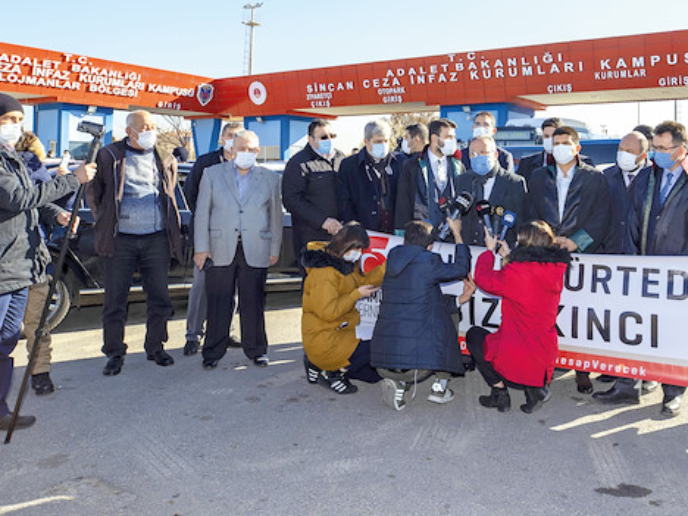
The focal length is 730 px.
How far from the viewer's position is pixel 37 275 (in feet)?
14.2

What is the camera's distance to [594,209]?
5.02 m

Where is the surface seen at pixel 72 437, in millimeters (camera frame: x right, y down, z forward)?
(-1551, 1027, 4223)

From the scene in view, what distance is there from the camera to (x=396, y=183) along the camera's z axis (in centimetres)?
628

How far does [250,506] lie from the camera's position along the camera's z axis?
3.28m

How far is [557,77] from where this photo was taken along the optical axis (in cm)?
2215

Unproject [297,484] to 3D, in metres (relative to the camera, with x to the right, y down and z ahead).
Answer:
(-0.22, 1.09, 3.52)

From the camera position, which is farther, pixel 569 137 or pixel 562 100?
pixel 562 100

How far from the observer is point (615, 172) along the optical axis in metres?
5.29

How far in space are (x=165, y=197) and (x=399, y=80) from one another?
20445mm

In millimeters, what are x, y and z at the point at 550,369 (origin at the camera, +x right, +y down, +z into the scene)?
(1327, 717, 4650)

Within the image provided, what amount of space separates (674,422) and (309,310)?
96.4 inches

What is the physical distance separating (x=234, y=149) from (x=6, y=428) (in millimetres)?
2689

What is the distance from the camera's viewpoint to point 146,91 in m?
27.0

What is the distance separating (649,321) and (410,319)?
62.0 inches

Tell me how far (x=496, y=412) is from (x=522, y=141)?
869 centimetres

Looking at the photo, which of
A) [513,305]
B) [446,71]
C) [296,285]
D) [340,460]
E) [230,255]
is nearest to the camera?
[340,460]

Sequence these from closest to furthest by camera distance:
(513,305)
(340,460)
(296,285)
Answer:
(340,460)
(513,305)
(296,285)

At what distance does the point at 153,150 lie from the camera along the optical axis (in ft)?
19.2

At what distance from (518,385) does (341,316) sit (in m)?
1.30

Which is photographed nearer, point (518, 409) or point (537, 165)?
point (518, 409)

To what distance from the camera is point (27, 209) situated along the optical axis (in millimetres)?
4087

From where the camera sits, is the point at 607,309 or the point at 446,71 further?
the point at 446,71
